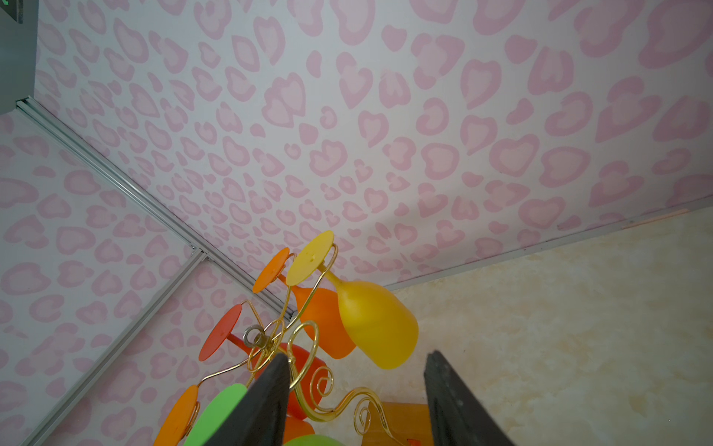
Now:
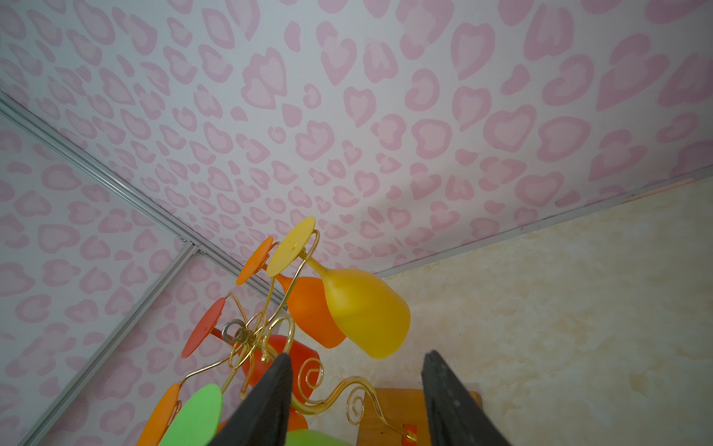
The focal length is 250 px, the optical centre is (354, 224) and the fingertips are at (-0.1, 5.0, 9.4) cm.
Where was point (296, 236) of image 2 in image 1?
[314, 249]
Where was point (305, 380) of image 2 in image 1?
[317, 387]
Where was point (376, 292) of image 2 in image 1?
[387, 305]
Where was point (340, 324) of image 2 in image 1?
[352, 334]
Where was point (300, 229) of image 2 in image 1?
[318, 242]
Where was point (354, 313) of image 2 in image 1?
[366, 325]
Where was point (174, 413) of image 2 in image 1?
[194, 413]
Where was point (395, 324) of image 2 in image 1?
[404, 337]
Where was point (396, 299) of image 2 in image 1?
[405, 313]
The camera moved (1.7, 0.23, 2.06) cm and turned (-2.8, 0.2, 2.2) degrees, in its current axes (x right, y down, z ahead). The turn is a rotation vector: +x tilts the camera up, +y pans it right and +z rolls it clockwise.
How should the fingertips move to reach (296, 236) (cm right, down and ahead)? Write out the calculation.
Same point in image 1: (314, 249)
Lens distortion: small
With the camera's turn undone = (314, 249) rotated by (2.8, -0.2, -2.2) degrees = (314, 238)
Disparity in x = 314 - 296 = 18 px
Pixels from centre = 314 - 354 = -40 px
Depth = (focal length * move right - pixels from centre * move ahead) / disparity = (250 * 1.7 - (-40) * 2.06) / 18 = (425 - (-82.4)) / 18 = 507.4 / 18 = 28.2 cm
Right of the camera = (x - centre x) * depth / focal length = (296 - 354) * 28.2 / 250 = -6.5 cm
Down from the camera = (y - centre y) * depth / focal length = (236 - 224) * 28.2 / 250 = 1.4 cm
Offset = (right, down, depth) - fingertips = (-6.5, 1.4, 28.2) - (-0.1, 5.0, 9.4) = (-6.4, -3.6, 18.8) cm
If I closed now, would that point be between the fingertips? no
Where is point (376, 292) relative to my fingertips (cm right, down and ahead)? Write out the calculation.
Same point in image 1: (387, 305)
Lens distortion: small
With the camera's turn undone = (387, 305) rotated by (2.8, -0.2, -2.2) degrees = (388, 290)
Disparity in x = 388 - 376 = 12 px
Pixels from centre = 388 - 354 = 34 px
Depth = (focal length * move right - pixels from centre * move ahead) / disparity = (250 * 1.7 - 34 * 2.06) / 12 = (425 - 70.04) / 12 = 354.96 / 12 = 29.6 cm
Right of the camera: about 2.7 cm
Down from the camera: about 7.5 cm
Offset = (right, down, depth) - fingertips = (2.7, 7.5, 29.6) - (-0.1, 5.0, 9.4) = (2.8, 2.5, 20.2) cm
If I closed now, would that point be between the fingertips? no
